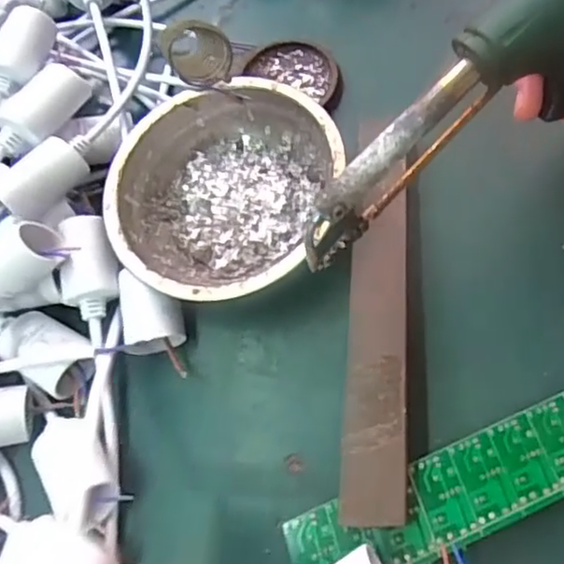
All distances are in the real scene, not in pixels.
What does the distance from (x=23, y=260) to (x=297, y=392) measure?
0.15m

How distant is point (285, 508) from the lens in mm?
323

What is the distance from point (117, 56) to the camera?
0.44m

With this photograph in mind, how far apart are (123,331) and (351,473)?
0.13 metres

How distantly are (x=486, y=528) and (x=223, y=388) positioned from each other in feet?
0.49

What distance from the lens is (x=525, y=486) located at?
28.4cm

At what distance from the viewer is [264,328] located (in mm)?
355

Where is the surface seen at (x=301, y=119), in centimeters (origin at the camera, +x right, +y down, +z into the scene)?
(1.2, -9.5, 34.9)

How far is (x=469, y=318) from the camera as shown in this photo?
32.7cm

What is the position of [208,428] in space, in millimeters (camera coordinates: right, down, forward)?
(-33, 72, 352)

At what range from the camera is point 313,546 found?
0.30 m

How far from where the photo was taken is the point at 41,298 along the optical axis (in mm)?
366

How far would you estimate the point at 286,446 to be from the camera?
33.3 cm

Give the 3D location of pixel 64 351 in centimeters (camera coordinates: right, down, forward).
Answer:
(-10.3, 3.0, 34.5)

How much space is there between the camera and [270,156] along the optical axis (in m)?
0.37

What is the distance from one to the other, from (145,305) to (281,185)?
96 millimetres

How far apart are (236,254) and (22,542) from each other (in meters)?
0.16

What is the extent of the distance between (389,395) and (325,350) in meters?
0.05
